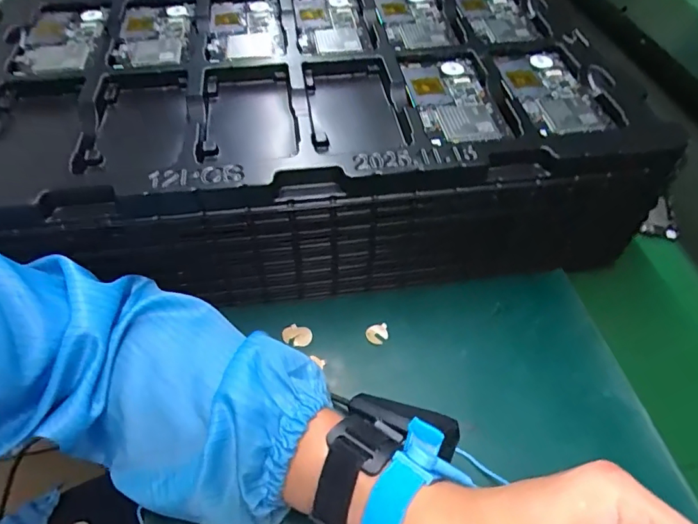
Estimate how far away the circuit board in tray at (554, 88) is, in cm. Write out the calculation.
Endpoints: (494, 59), (614, 126)
Physical size ≈ 11.5 cm
Size in the image = √((614 − 494)² + (126 − 59)²) = 137 px
Focal length ≈ 480 px
Depth = focal length × physical size ÷ size in the image = 480 × 11.5 ÷ 137 = 40.3 cm
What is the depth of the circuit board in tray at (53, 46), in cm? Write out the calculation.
Endpoints: (11, 72), (107, 10)
Physical size ≈ 10.3 cm
Size in the image = √((107 − 11)² + (72 − 10)²) = 114 px
Depth = focal length × physical size ÷ size in the image = 480 × 10.3 ÷ 114 = 43.4 cm
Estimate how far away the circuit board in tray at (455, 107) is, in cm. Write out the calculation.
Endpoints: (402, 65), (508, 134)
Physical size ≈ 10.4 cm
Size in the image = √((508 − 402)² + (134 − 65)²) = 126 px
Depth = focal length × physical size ÷ size in the image = 480 × 10.4 ÷ 126 = 39.6 cm
